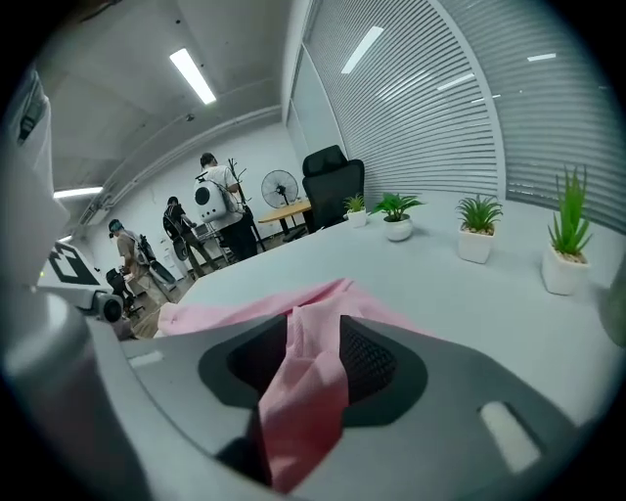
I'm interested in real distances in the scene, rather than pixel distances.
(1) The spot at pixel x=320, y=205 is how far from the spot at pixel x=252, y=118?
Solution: 2.927 meters
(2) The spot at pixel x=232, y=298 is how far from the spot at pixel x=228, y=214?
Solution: 1.447 meters
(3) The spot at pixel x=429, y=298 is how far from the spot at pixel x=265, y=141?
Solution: 3.823 meters
